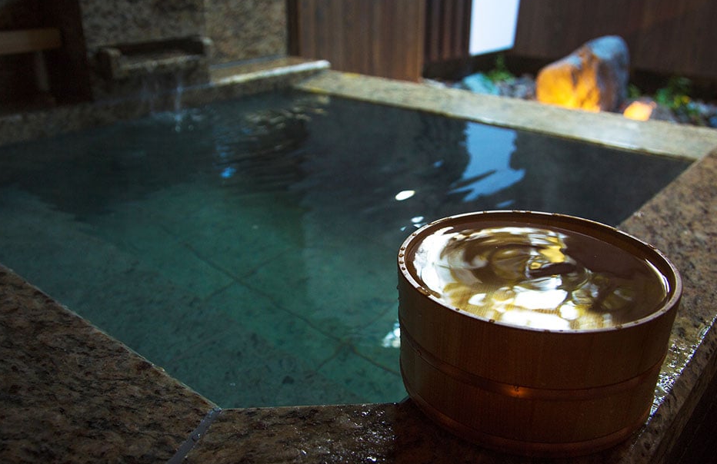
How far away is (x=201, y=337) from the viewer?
176 cm

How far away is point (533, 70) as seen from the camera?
10.1 metres

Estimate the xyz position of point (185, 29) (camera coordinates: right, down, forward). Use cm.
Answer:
(-119, -140, 407)

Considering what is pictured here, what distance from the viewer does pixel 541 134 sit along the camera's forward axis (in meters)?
3.31

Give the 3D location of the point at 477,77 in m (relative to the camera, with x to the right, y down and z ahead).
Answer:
(1.81, -2.35, 8.99)

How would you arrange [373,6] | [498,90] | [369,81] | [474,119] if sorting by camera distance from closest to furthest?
1. [474,119]
2. [369,81]
3. [373,6]
4. [498,90]

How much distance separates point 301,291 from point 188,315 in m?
0.38

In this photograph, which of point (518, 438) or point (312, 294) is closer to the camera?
point (518, 438)

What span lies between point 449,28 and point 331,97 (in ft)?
16.0

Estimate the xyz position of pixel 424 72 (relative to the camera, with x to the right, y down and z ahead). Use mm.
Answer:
(965, -2344, 8667)

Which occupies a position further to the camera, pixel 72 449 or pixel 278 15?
pixel 278 15

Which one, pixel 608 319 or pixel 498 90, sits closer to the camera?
pixel 608 319

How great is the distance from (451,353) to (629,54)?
9.29 meters

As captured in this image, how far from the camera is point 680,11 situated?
26.9 ft

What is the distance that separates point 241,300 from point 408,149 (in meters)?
1.68

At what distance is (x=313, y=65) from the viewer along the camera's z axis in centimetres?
489

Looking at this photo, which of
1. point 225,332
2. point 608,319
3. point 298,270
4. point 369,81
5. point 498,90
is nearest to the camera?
point 608,319

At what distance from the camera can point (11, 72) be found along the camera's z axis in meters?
3.78

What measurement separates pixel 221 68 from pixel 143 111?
104 cm

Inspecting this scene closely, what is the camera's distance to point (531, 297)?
0.92m

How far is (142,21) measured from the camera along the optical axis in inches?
150

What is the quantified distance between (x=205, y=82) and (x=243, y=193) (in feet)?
5.70

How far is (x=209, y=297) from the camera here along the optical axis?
198 centimetres
